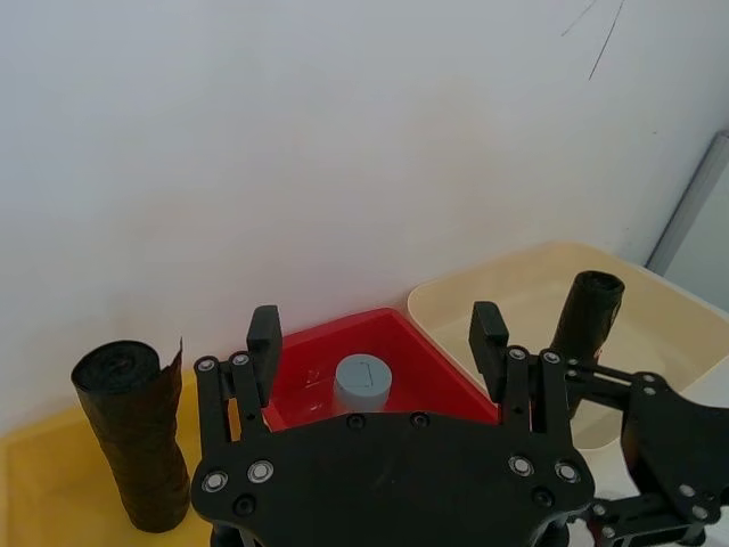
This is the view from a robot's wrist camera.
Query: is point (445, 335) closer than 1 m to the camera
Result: Yes
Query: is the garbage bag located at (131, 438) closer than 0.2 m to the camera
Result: No
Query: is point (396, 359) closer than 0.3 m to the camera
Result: No
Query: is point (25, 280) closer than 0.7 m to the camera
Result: Yes
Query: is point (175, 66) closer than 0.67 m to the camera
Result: Yes
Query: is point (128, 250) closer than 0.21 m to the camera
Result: No
